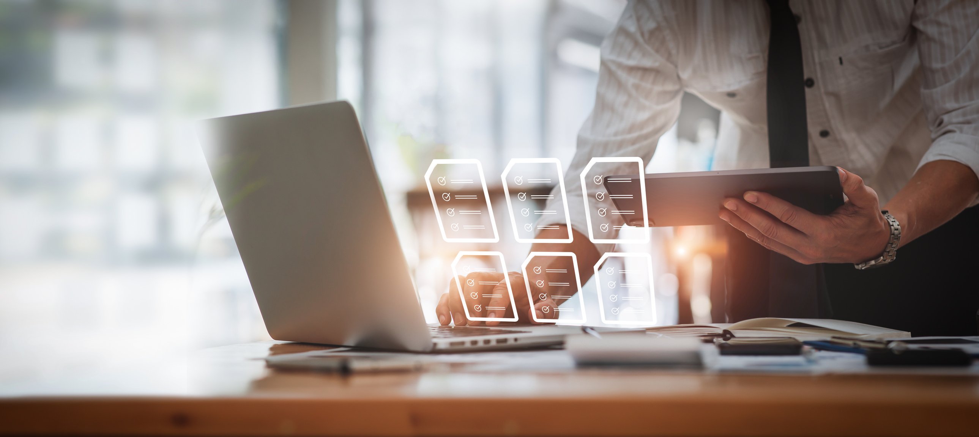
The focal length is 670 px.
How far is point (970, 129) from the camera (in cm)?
117.3
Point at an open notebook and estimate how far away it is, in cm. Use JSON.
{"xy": [785, 329], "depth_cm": 94.6}
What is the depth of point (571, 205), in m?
1.28
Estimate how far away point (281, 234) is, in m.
0.79
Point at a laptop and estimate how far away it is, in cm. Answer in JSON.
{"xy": [327, 236], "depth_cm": 74.1}
